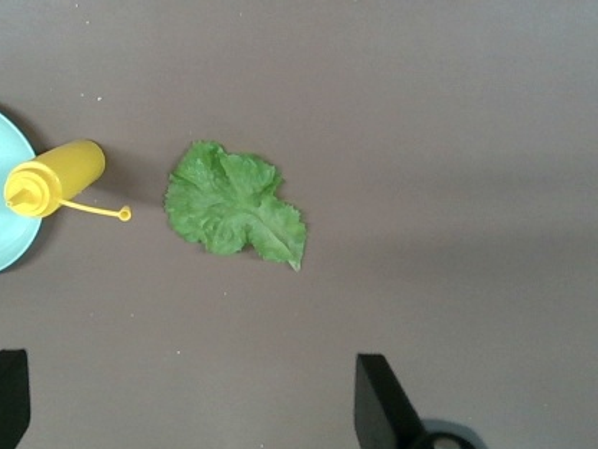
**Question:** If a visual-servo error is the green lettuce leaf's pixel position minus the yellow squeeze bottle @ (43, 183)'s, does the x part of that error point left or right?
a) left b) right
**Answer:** b

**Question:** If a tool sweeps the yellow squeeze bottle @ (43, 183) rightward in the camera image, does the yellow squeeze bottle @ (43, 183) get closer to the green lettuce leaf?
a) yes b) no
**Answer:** a

